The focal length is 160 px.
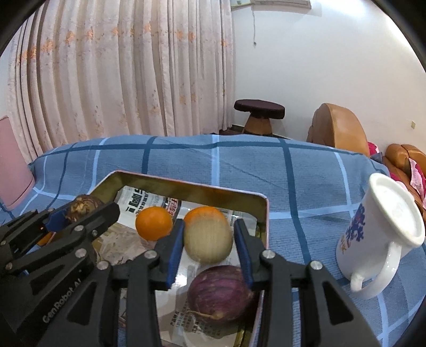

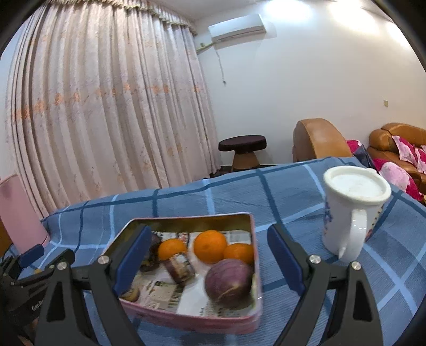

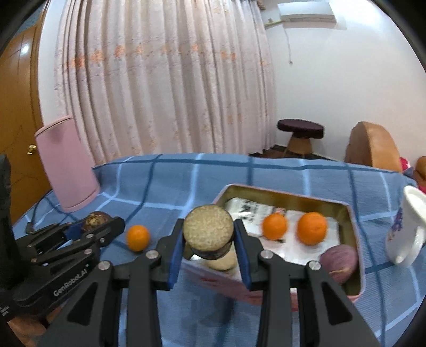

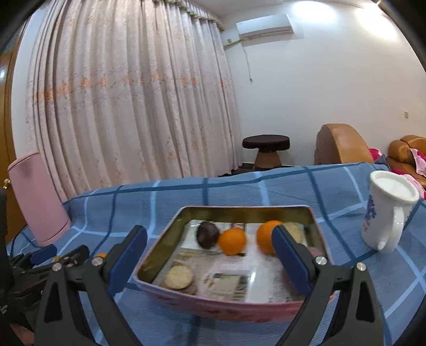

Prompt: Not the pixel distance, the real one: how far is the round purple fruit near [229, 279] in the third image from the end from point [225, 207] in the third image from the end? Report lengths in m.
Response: Around 0.16 m, point to point.

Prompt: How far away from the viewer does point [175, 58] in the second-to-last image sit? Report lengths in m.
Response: Looks like 0.97 m.

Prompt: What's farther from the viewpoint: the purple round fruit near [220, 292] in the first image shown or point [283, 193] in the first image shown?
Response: Looks like point [283, 193] in the first image shown.

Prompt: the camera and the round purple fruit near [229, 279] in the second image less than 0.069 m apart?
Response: no

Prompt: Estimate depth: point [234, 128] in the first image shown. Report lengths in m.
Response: 2.37 m or so.

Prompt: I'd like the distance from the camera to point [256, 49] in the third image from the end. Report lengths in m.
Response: Close to 1.67 m.

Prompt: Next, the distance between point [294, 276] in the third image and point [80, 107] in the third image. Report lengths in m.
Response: Best guess: 1.11 m.

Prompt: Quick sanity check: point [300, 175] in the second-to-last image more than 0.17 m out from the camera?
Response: yes

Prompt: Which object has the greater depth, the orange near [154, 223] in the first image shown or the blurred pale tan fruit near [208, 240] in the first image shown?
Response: Farther: the orange

